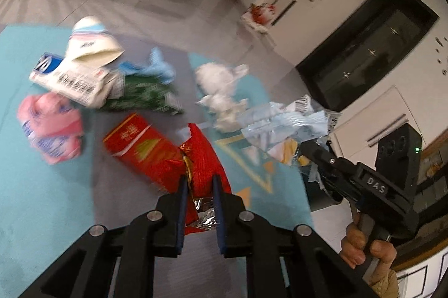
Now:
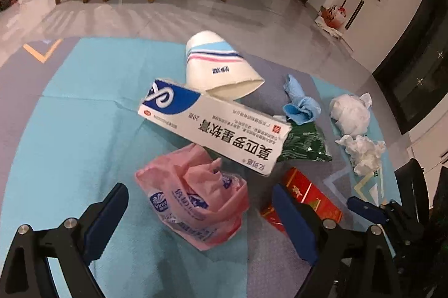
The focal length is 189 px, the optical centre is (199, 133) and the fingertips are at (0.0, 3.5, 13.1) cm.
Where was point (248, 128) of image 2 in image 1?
[83, 75]
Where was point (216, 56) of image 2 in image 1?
[89, 34]
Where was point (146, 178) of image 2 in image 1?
[22, 112]
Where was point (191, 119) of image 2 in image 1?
[57, 75]
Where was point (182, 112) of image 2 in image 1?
[52, 71]
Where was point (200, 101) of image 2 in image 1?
[63, 62]
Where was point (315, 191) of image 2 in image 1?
[153, 132]
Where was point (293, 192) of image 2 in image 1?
[128, 129]
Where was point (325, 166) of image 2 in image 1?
[178, 119]
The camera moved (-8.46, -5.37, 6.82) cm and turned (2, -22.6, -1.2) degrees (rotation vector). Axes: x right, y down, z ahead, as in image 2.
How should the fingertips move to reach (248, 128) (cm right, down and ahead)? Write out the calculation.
Same point in image 1: (83, 75)
Lens distortion: too large to triangulate
Estimated depth: about 13.8 cm
Right of the camera = (x - centre x) * depth / focal length = (248 - 199) * 13.8 / 189 = 3.6 cm
Down from the camera = (y - centre y) * depth / focal length = (128 - 133) * 13.8 / 189 = -0.4 cm
From the fingertips = (right, down, depth) - fingertips = (3.6, -0.4, 13.8) - (0.0, 3.5, 13.1) = (3.6, -3.9, 0.7) cm
If I closed now, would that point be between the fingertips? no
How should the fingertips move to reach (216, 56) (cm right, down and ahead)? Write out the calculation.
Same point in image 1: (89, 34)
Lens distortion: too large to triangulate
Estimated depth: about 20.3 cm
Right of the camera: about 1.9 cm
Down from the camera: about -8.8 cm
From the fingertips = (right, down, depth) - fingertips = (1.9, -8.8, 20.3) - (0.0, 3.5, 13.1) = (1.9, -12.3, 7.2) cm
If I closed now, would that point be between the fingertips? no
